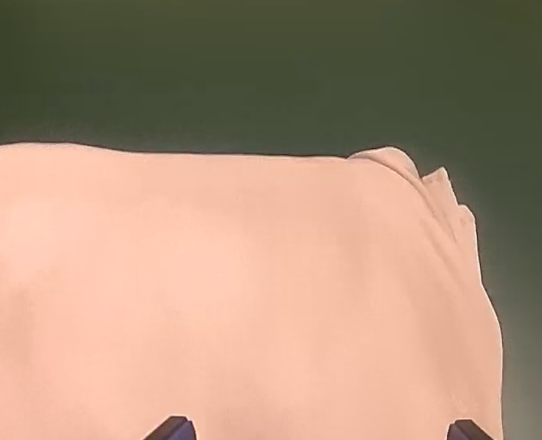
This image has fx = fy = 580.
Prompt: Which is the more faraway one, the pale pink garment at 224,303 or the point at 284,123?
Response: The point at 284,123.

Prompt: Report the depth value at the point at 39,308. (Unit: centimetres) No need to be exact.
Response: Estimated at 23 centimetres.

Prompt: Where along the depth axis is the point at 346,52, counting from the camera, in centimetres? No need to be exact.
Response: It's 36 centimetres away.

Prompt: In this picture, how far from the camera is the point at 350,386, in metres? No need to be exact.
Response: Looks like 0.20 metres.

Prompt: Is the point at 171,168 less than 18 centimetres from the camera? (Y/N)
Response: N

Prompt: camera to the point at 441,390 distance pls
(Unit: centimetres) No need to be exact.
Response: It's roughly 20 centimetres from the lens.

